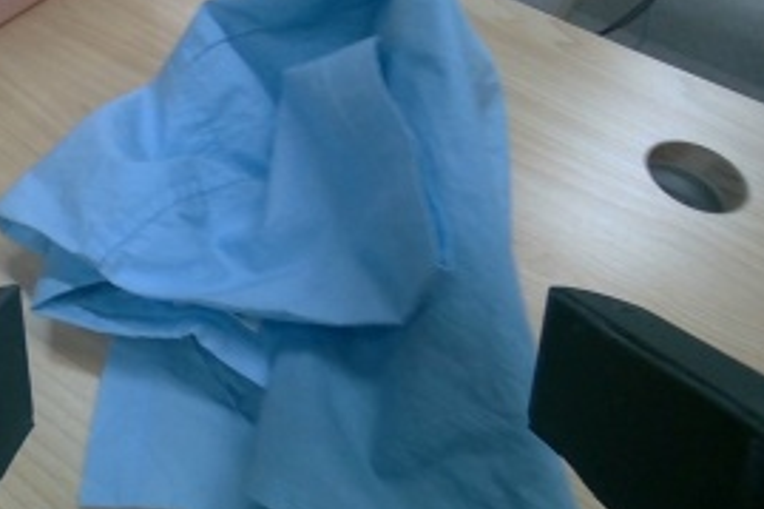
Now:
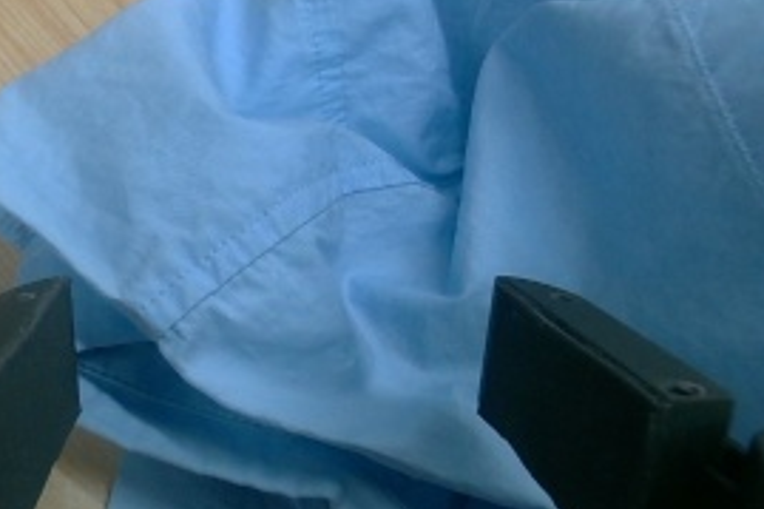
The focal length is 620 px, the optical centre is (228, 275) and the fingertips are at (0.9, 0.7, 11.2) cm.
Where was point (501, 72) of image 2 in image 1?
[285, 111]
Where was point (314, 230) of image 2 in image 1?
[177, 209]
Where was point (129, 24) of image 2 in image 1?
[81, 128]
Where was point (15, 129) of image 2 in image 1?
[30, 191]
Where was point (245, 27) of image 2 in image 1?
[156, 115]
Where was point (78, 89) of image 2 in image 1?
[57, 165]
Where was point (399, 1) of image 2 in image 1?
[233, 83]
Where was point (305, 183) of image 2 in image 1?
[170, 187]
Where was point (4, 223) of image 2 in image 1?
[36, 241]
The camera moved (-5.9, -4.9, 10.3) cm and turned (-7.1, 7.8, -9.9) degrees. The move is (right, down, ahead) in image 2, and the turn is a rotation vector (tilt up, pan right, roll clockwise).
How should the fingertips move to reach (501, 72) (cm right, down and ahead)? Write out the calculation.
In image 1: (285, 111)
Lens distortion: small
Corrected for the turn = (285, 111) rotated by (7.1, -7.8, 9.9) degrees = (236, 33)
Shift in x = 236 - 501 = -265 px
Pixels from centre = 236 - 228 = 8 px
Depth = (focal length × move right - pixels from centre × move ahead) / shift = (620 × (-5.9) - 8 × 10.3) / (-265) = (-3658 - 82.4) / (-265) = -3740.4 / (-265) = 14.1 cm
Right of the camera = (x - centre x) × depth / focal length = (501 - 228) × 14.1 / 620 = 6.2 cm
Down from the camera = (y - centre y) × depth / focal length = (72 - 275) × 14.1 / 620 = -4.6 cm
From the fingertips = (right, down, depth) - fingertips = (6.2, -4.6, 14.1) - (0.9, 0.7, 11.2) = (5.3, -5.3, 2.9) cm
Would the fingertips close on that exact spot? no
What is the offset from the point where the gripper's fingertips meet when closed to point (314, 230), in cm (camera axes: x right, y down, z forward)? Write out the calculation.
In image 1: (177, 209)
Lens distortion: small
Corrected for the turn = (177, 209) rotated by (7.1, -7.8, 9.9) degrees = (108, 112)
Shift in x = 108 - 314 = -206 px
Pixels from centre = 108 - 228 = -120 px
Depth = (focal length × move right - pixels from centre × move ahead) / shift = (620 × (-5.9) - (-120) × 10.3) / (-206) = (-3658 - (-1236)) / (-206) = -2422 / (-206) = 11.8 cm
Right of the camera = (x - centre x) × depth / focal length = (314 - 228) × 11.8 / 620 = 1.6 cm
Down from the camera = (y - centre y) × depth / focal length = (230 - 275) × 11.8 / 620 = -0.9 cm
From the fingertips = (right, down, depth) - fingertips = (1.6, -0.9, 11.8) - (0.9, 0.7, 11.2) = (0.7, -1.6, 0.6) cm
Would the fingertips close on that exact spot? maybe
